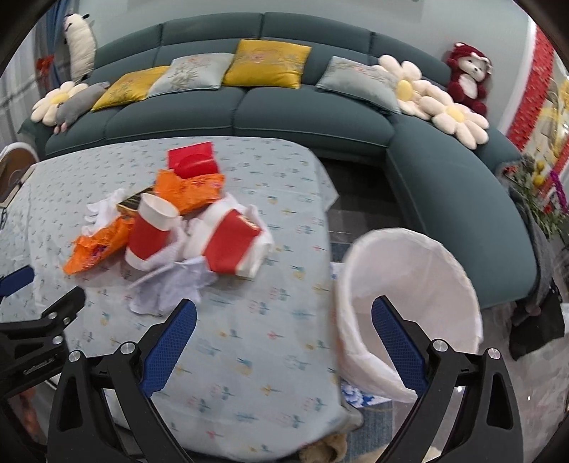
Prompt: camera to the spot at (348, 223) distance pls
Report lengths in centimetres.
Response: 96.1 centimetres.

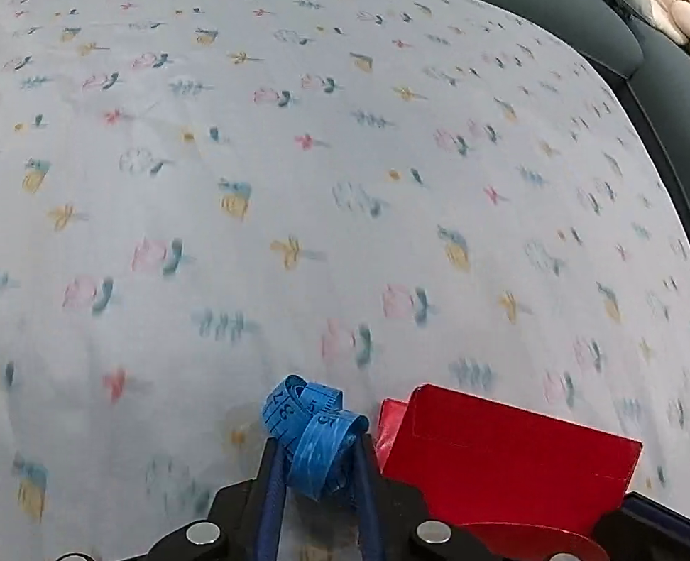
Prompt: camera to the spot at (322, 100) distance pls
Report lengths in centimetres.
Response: 21.9 centimetres.

